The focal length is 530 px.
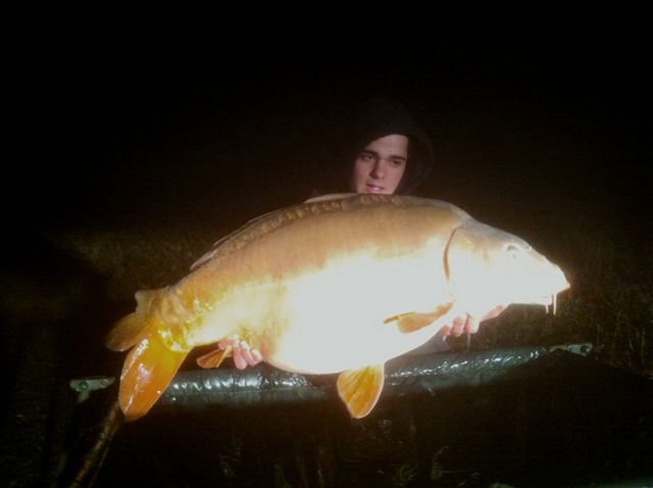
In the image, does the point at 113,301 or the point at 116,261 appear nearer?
the point at 113,301

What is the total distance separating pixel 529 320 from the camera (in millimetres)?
3066

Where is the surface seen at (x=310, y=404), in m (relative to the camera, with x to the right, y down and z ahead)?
(-0.06, 0.56, 1.86)

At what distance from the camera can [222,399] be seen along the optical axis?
5.96 ft

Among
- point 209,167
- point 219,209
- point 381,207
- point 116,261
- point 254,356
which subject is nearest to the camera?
point 381,207

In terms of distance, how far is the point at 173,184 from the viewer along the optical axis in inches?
261

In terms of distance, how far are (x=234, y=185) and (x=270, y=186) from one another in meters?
0.46

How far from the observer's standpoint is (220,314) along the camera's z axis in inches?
44.6

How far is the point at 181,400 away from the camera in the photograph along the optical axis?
1.78 m

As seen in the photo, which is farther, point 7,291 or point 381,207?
point 7,291

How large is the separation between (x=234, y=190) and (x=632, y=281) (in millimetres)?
4457

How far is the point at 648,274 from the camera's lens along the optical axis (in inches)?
138

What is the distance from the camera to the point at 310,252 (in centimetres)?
114

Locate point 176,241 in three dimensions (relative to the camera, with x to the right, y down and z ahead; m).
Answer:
(-1.30, -0.02, 4.57)

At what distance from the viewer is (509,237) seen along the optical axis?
46.1 inches

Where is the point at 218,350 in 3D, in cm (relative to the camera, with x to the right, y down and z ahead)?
(-26, 26, 129)

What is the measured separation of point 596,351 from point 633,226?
237cm

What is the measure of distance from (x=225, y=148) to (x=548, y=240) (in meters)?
4.89

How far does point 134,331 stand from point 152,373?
0.10m

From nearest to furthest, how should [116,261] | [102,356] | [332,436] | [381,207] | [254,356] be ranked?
1. [381,207]
2. [254,356]
3. [332,436]
4. [102,356]
5. [116,261]

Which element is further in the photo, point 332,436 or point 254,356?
point 332,436

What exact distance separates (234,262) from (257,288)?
0.07m

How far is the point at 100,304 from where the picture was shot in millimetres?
3420
